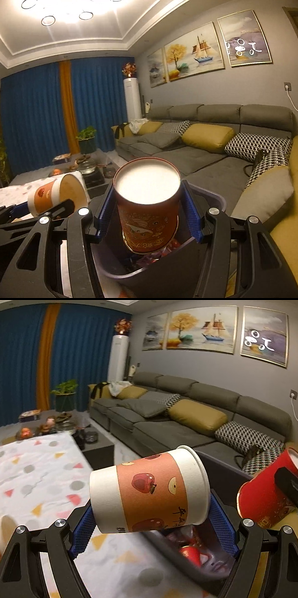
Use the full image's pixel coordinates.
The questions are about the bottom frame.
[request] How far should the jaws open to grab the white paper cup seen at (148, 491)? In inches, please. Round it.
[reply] Somewhere near 2in.
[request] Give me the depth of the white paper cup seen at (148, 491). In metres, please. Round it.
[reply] Maybe 0.09m.
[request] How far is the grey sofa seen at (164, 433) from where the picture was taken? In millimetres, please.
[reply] Roughly 1330mm.
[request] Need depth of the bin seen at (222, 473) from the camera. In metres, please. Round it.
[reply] Somewhere near 0.32m.
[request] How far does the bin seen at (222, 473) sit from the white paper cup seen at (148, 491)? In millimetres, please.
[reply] About 271mm apart.
